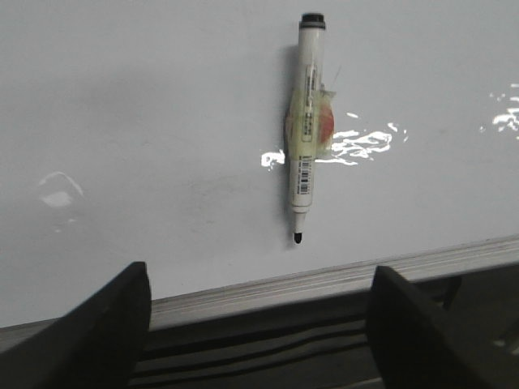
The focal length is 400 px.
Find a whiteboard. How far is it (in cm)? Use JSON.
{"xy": [143, 109], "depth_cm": 25.1}
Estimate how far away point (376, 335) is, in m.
0.107
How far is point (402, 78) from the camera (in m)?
0.258
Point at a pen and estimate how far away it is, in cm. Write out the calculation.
Position in the image: (305, 104)
Endpoints: (287, 126), (318, 129)
Size in pixels = sqrt((318 - 287)**2 + (129 - 126)**2) = 31 px
Physical size ~ 1.9 cm
Depth = focal length * physical size / size in pixels = 400 * 1.9 / 31 = 24.5 cm
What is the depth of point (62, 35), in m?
0.244
